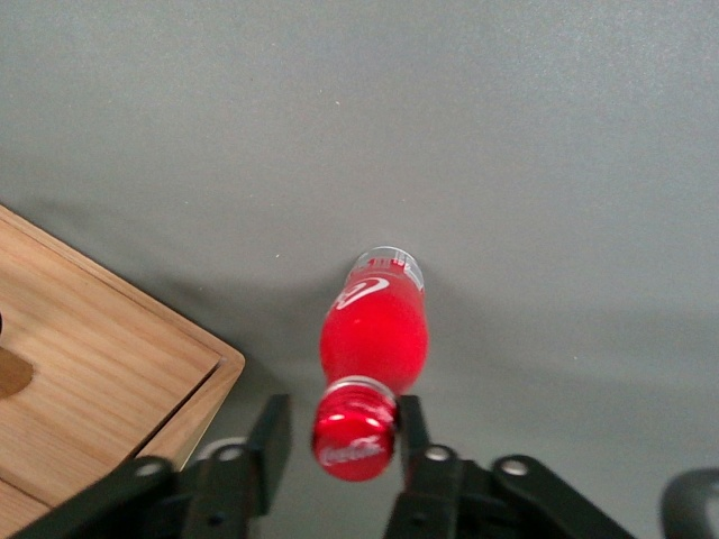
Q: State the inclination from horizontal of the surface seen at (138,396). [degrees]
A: 88
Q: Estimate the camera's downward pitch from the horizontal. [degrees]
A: 73
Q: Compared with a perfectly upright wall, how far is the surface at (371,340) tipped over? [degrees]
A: 28
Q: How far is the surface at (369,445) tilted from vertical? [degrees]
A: 84
